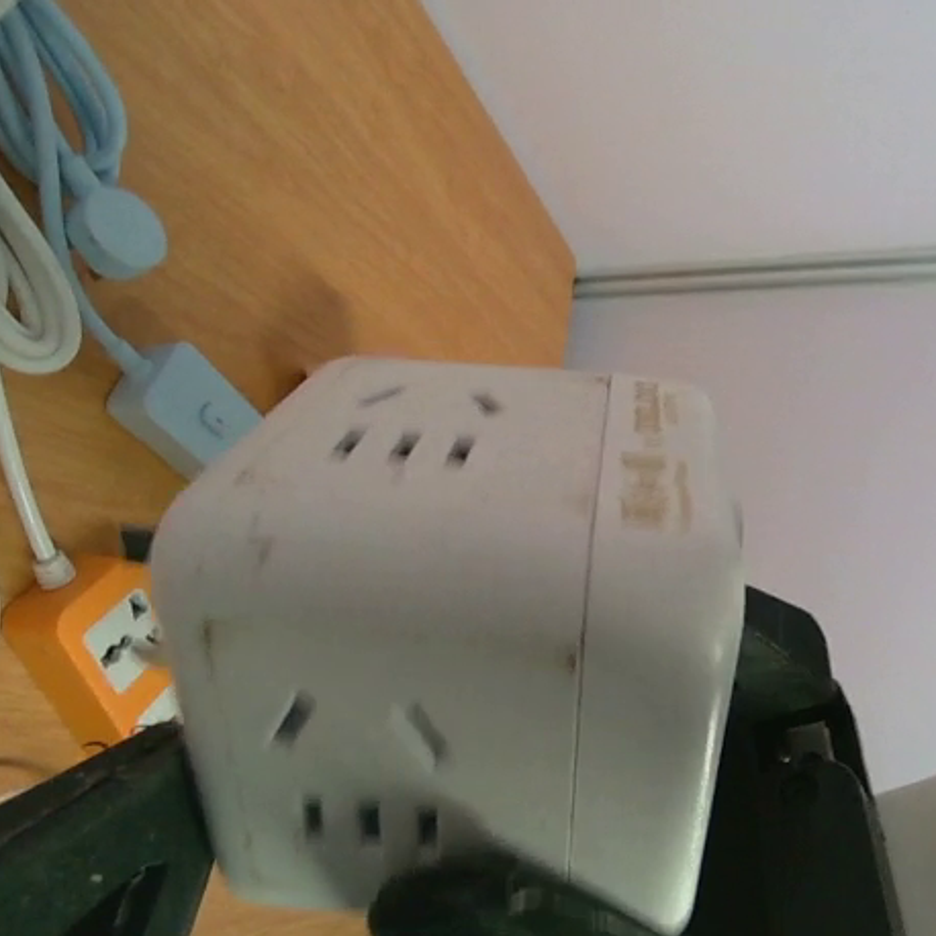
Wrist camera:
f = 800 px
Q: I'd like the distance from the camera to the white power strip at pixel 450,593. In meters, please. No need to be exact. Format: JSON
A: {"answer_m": 0.07}
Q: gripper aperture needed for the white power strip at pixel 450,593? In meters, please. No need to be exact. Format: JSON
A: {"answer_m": 0.05}
